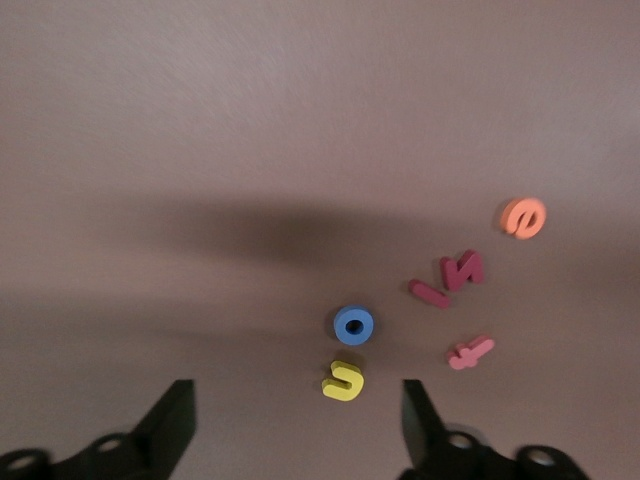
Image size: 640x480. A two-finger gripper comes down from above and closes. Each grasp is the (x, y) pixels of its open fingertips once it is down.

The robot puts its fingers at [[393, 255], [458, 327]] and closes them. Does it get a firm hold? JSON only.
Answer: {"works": true}

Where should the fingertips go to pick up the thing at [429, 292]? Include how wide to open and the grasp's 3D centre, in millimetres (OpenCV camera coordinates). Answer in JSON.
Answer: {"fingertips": [[419, 244], [472, 307]], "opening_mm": 61, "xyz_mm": [80, 21, 248]}

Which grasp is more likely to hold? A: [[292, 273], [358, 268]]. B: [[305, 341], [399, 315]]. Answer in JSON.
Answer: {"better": "B", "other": "misses"}

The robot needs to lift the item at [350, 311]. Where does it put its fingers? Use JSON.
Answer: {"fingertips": [[317, 324], [385, 322]]}

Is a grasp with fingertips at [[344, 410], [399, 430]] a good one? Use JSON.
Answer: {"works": false, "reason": "misses"}

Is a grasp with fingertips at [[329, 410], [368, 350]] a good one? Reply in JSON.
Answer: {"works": true}

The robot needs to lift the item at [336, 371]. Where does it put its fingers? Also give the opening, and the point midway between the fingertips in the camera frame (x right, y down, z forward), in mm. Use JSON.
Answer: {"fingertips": [[311, 367], [372, 389]], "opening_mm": 46, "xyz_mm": [13, 89, 255]}

